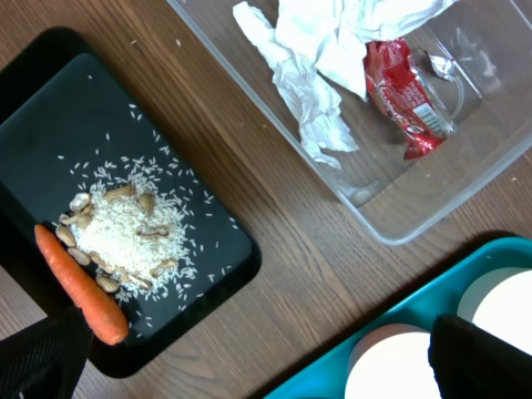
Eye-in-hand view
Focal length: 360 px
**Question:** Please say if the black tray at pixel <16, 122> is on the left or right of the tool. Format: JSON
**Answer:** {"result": "left"}

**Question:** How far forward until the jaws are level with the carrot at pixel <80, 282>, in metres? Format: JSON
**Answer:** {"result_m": 0.192}

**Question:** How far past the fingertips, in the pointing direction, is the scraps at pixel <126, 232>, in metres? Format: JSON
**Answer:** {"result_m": 0.210}

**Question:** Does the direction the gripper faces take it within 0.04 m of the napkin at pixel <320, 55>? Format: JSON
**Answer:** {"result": false}

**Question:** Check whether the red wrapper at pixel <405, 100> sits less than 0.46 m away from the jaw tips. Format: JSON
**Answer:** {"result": true}

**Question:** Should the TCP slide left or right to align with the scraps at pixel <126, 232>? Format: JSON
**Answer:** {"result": "left"}

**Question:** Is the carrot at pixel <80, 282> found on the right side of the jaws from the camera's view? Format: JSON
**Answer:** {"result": false}

